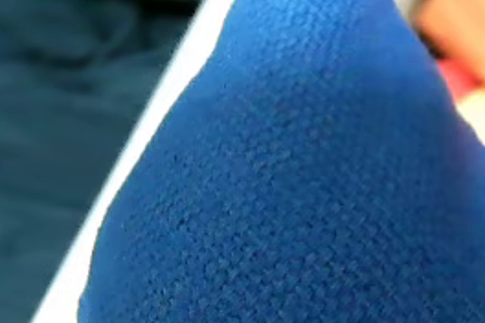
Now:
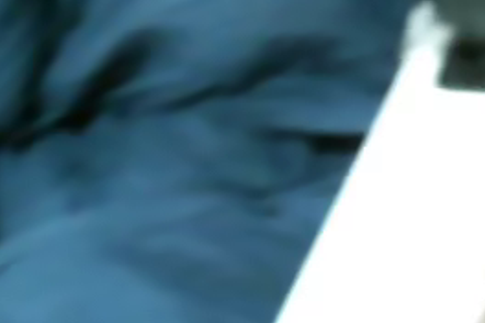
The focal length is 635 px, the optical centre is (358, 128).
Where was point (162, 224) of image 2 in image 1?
out of view
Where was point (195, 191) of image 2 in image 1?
out of view
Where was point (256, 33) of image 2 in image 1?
out of view
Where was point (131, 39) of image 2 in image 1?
out of view
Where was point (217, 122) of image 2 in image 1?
out of view
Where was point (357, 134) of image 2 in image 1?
out of view
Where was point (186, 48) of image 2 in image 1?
out of view
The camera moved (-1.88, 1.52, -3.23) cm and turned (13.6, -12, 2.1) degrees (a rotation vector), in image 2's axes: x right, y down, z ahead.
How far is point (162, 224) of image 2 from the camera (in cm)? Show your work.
Same point in image 1: out of view, so can't triangulate
Depth: about 40.6 cm
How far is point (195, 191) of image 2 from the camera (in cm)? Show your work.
Same point in image 1: out of view, so can't triangulate
Depth: about 42.7 cm
